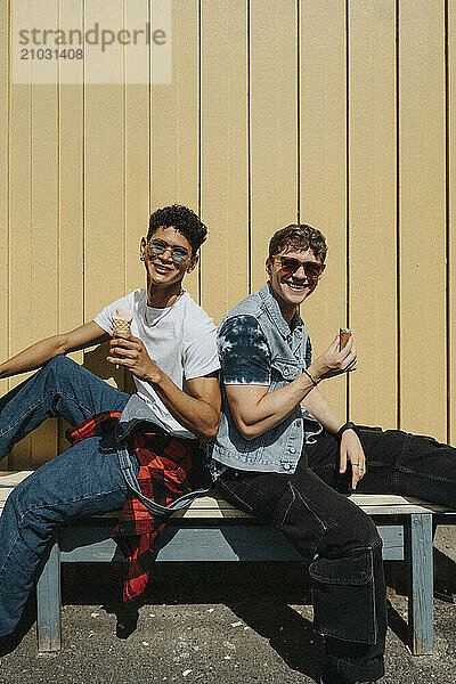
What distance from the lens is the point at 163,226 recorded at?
272cm

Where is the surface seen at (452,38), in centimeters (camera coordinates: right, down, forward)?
(115, -156, 341)

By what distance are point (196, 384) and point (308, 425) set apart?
2.31 feet

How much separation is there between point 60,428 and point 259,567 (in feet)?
4.22

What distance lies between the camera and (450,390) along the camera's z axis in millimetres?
3463

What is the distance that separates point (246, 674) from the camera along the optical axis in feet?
8.32

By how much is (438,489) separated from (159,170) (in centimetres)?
201

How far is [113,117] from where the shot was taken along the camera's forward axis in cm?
337

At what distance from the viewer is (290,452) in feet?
8.52

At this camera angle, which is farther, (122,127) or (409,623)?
(122,127)

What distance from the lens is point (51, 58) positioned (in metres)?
3.36

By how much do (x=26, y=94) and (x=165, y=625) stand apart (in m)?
2.64

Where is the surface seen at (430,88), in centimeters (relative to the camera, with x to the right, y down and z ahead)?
(104, -130, 342)

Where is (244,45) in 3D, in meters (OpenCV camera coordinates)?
(0.08, -1.50, 3.36)

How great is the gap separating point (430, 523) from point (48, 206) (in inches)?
92.2

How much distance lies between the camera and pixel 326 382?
346cm

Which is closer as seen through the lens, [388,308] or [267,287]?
[267,287]

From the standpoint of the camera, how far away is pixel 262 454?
2.57m

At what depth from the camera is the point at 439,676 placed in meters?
2.54

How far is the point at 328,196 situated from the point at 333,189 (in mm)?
42

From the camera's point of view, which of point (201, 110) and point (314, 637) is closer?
point (314, 637)
